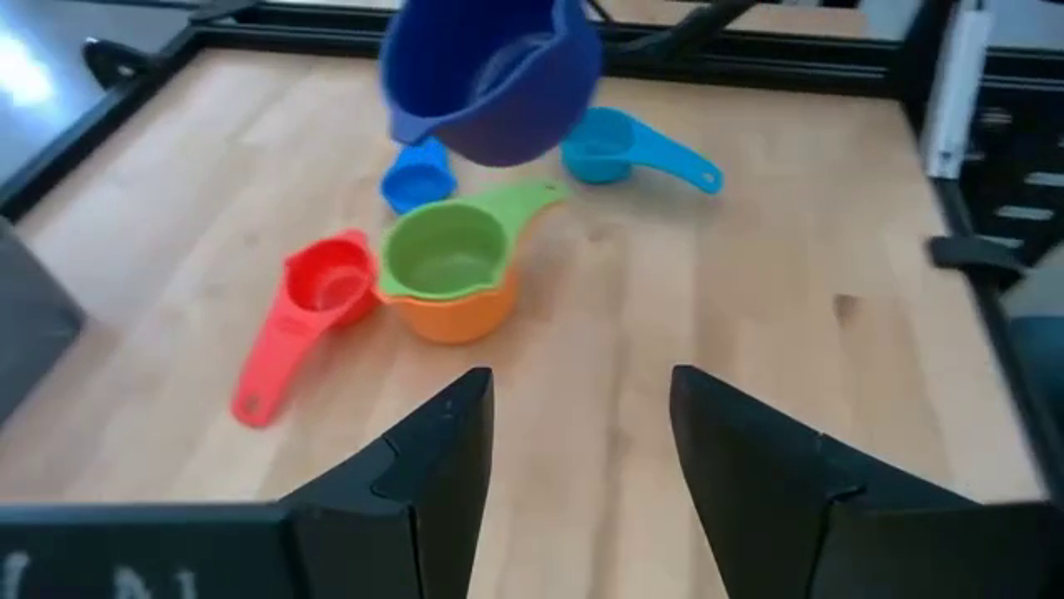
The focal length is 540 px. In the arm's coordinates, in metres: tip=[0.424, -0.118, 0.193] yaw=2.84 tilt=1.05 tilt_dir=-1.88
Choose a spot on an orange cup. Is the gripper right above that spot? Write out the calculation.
Orange cup: at (453, 313)
Where the gripper would land: below the picture
Gap right in the picture ≈ -0.059 m
Gap up in the picture ≈ 0.144 m
Picture right, in the arm's axes = (cos(yaw), sin(yaw)) = (cos(2.84), sin(2.84)) = (-0.955, 0.297)
Picture up, in the arm's axes = (-sin(yaw), cos(yaw)) = (-0.297, -0.955)
Move = gap right * picture right + gap up * picture up = -0.059 * (-0.955, 0.297) + 0.144 * (-0.297, -0.955) = (0.014, -0.155) m
Goal = tip + move = (0.424, -0.118) + (0.014, -0.155) = (0.438, -0.273) m
Length of the move = sqrt(0.014^2 + (-0.155)^2) = 0.156 m
Lined up (within 0.02 m)? 0.156 >= 0.02, so no
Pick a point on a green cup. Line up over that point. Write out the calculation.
Green cup: at (444, 252)
Where the gripper would land: below the picture
Gap right in the picture ≈ -0.072 m
Gap up in the picture ≈ 0.206 m
Picture right, in the arm's axes = (cos(yaw), sin(yaw)) = (cos(2.84), sin(2.84)) = (-0.955, 0.297)
Picture up, in the arm's axes = (-sin(yaw), cos(yaw)) = (-0.297, -0.955)
Move = gap right * picture right + gap up * picture up = -0.072 * (-0.955, 0.297) + 0.206 * (-0.297, -0.955) = (0.008, -0.218) m
Goal = tip + move = (0.424, -0.118) + (0.008, -0.218) = (0.432, -0.336) m
Length of the move = sqrt(0.008^2 + (-0.218)^2) = 0.218 m
Lined up before the move (within 0.02 m)? 0.218 >= 0.02, so no
